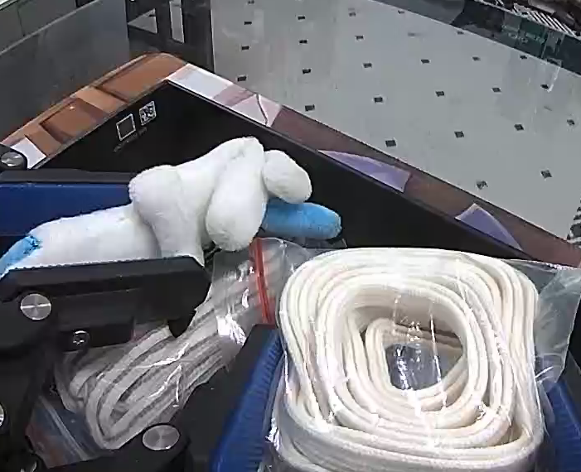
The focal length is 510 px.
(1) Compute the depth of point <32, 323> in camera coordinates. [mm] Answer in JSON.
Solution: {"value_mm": 93}
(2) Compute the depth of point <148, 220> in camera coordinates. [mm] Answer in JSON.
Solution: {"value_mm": 134}
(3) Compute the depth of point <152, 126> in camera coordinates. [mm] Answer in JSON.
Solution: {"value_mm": 182}
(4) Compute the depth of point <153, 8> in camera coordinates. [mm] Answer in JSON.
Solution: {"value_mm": 469}
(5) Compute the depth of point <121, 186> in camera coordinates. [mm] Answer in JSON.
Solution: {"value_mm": 143}
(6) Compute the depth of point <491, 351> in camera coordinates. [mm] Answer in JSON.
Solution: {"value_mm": 101}
